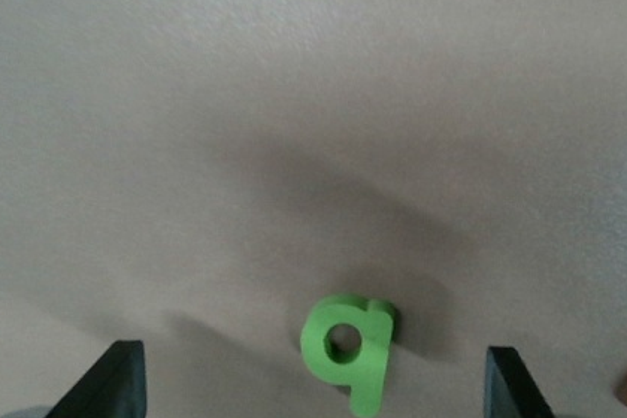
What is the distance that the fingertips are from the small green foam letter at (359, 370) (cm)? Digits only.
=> 1.3
